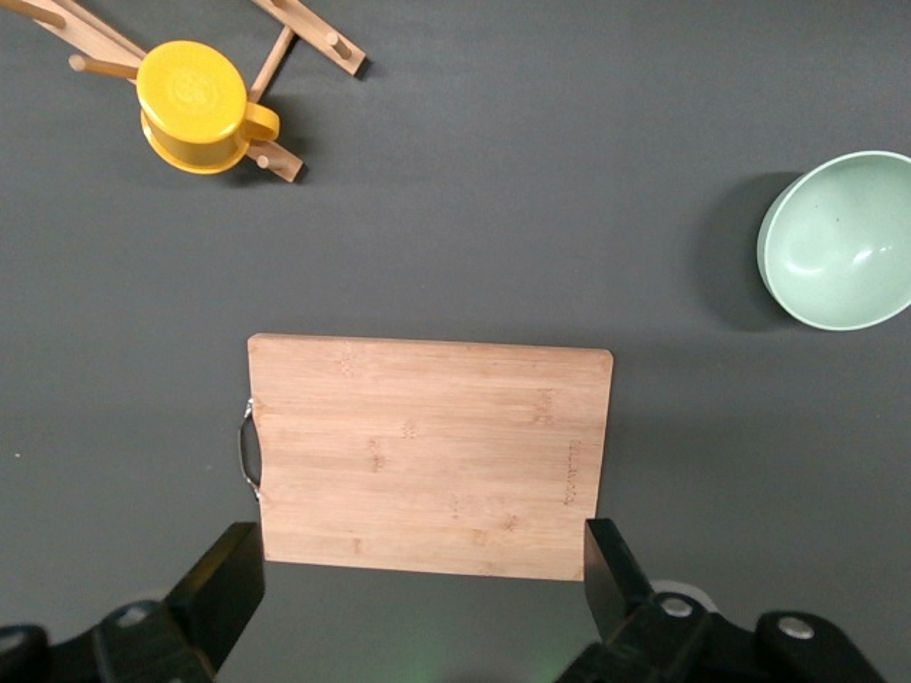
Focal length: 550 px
At what distance from the camera does the green bowl at column 833, row 249 appear? Answer in a sentence.
Answer: I'd say 461 mm.
Report the point-to-point distance between the green bowl at column 833, row 249 and the bamboo board at column 419, row 456. Tell me briefly.
Answer: About 404 mm, straight-line.
Please work out how wide the bamboo board at column 419, row 456 is. Tell me briefly.
Answer: 324 mm or so.
Give me the range from the camera to the bamboo board at column 419, row 456. Answer in a sentence.
Answer: I'd estimate 524 mm.
